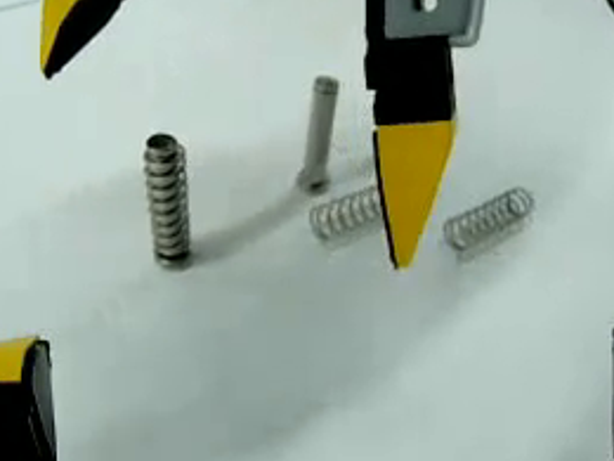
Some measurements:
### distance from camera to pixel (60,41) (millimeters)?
173 millimeters

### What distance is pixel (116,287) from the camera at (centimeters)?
19.6 centimeters

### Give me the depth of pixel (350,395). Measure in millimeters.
175 millimeters

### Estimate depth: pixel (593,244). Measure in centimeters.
24.1 centimeters

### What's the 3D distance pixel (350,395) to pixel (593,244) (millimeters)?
160 millimeters

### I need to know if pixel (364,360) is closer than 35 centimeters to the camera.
yep

